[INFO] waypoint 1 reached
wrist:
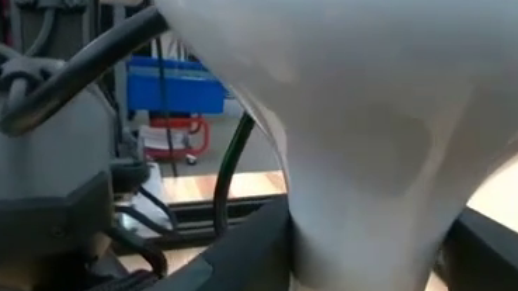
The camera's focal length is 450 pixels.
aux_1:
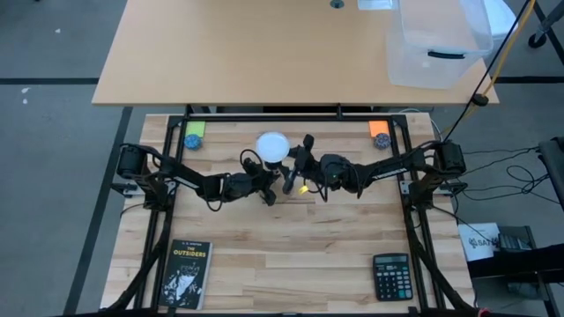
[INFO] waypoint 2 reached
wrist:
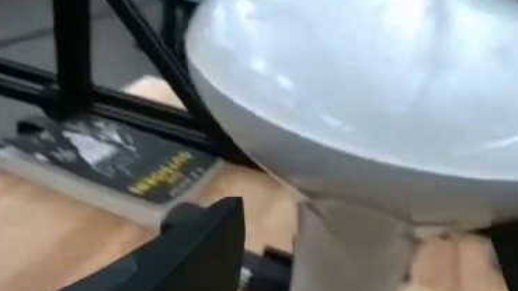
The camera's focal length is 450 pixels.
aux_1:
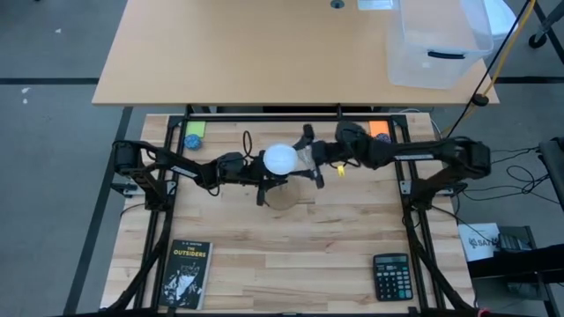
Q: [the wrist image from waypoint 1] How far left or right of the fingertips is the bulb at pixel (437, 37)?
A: right by 0.003 m
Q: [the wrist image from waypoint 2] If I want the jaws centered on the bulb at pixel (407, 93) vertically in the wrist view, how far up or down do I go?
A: up by 0.033 m
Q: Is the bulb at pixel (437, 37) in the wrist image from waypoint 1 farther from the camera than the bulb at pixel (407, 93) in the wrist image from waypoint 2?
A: no
